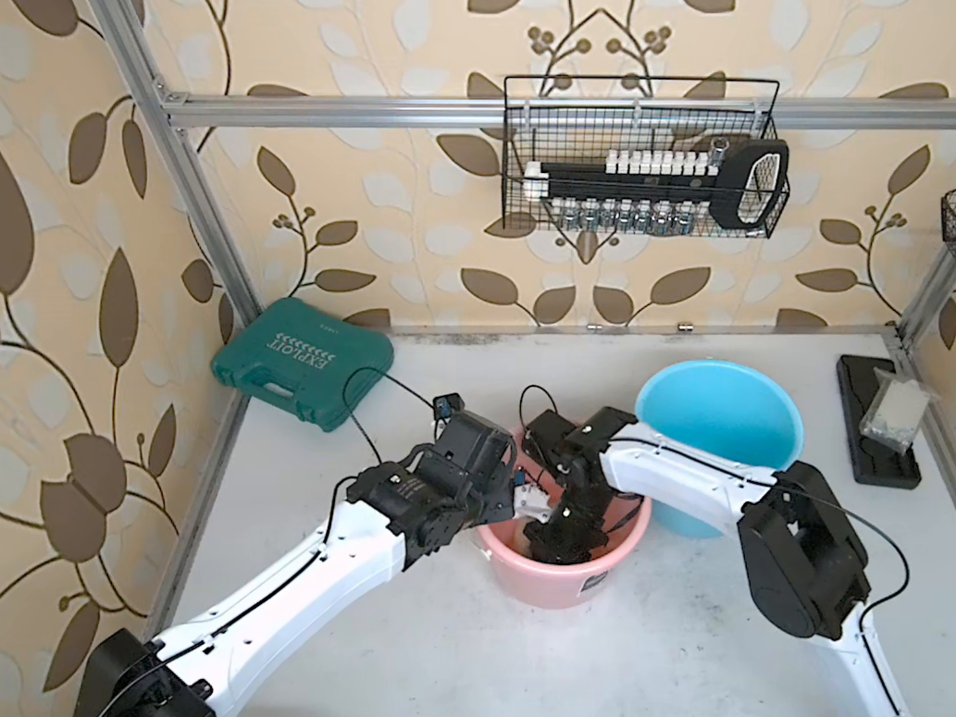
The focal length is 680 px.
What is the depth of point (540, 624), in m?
0.897
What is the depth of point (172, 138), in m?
0.952
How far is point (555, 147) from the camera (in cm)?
95.8
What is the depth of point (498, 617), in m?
0.890
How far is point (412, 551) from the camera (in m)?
0.553
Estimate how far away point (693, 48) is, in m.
0.877
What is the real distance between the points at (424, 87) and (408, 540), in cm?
65.8
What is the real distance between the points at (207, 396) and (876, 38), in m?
1.094
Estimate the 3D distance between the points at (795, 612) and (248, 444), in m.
0.879
